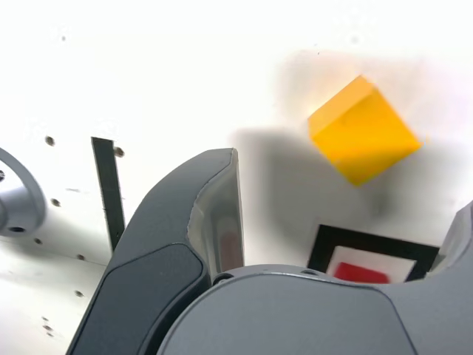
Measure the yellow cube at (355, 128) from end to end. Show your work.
Actual size: about 5.2 cm
Opposite edges: (331, 98), (387, 168)
Apparent size = sqrt((387 - 331)^2 + (168 - 98)^2) = 90 px
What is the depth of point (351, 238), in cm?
22.7
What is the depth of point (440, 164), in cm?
18.5
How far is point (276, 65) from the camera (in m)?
0.177
